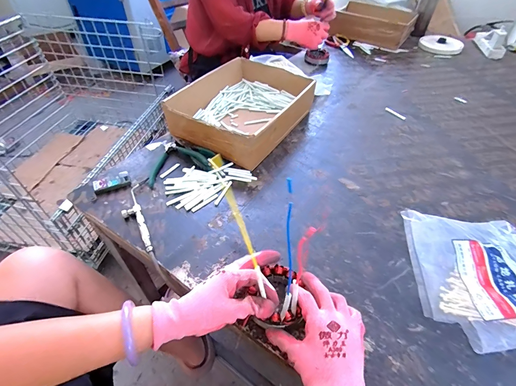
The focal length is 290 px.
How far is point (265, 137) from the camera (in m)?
0.66
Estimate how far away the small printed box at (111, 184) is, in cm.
56.6
